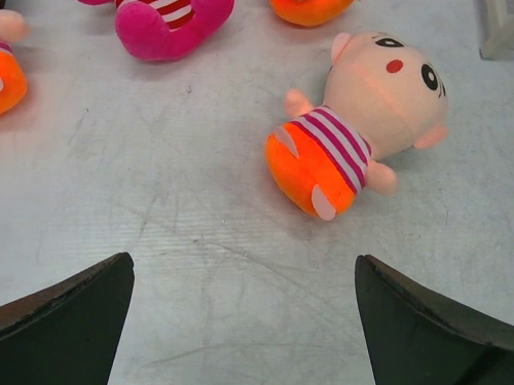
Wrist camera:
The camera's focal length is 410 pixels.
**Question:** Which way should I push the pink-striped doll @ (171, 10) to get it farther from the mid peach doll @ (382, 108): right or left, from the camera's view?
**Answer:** left

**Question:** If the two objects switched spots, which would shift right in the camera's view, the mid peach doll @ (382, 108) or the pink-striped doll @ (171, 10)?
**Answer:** the pink-striped doll

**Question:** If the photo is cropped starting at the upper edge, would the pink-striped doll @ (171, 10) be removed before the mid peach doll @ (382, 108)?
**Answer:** yes

